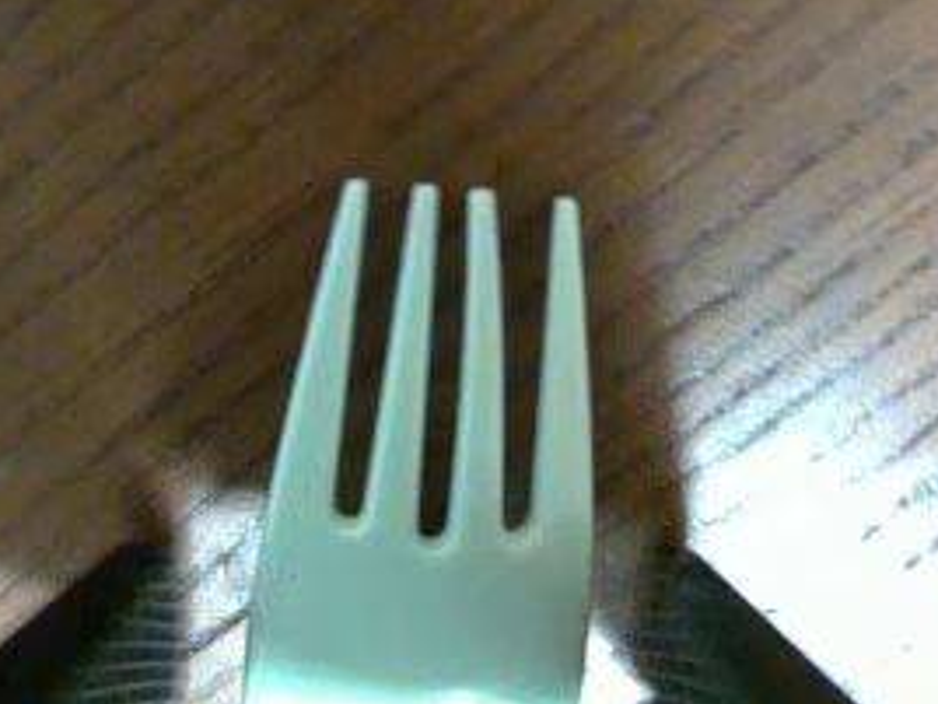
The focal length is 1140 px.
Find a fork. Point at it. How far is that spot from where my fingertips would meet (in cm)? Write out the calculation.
Where the fingertips would meet: at (400, 637), depth ≈ 9.5 cm
Fork: at (418, 628), depth ≈ 8.1 cm
Forward = object depth - fingertip depth = 8.1 - 9.5 = -1.4 cm
Right of the fingertips ≈ 0.1 cm
Down from the fingertips ≈ -0.6 cm
Distance = sqrt(forward^2 + right^2 + down^2) = sqrt((-1.4)^2 + 0.1^2 + (-0.6)^2) = 1.5 cm
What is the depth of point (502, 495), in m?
0.083
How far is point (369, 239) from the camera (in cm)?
8.4
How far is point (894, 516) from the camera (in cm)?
9.1
